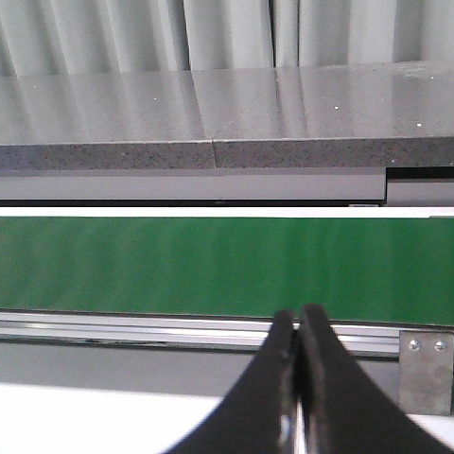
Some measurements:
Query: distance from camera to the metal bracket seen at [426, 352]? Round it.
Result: It's roughly 12 inches from the lens.
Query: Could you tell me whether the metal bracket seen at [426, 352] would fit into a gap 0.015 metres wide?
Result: Nope.
